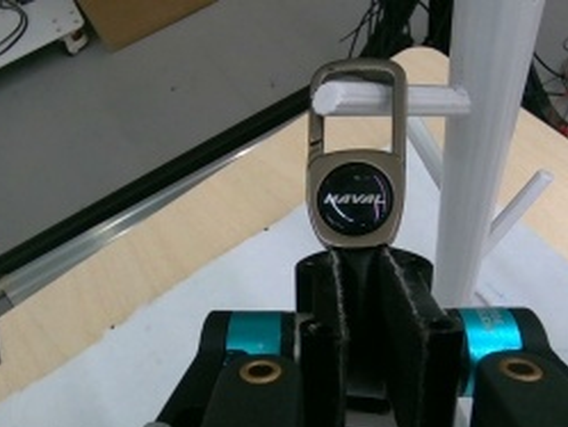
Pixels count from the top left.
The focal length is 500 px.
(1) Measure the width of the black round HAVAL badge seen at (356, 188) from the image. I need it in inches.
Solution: I'd say 0.6 inches.
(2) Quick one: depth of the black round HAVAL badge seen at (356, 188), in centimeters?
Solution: The depth is 10.9 centimeters.
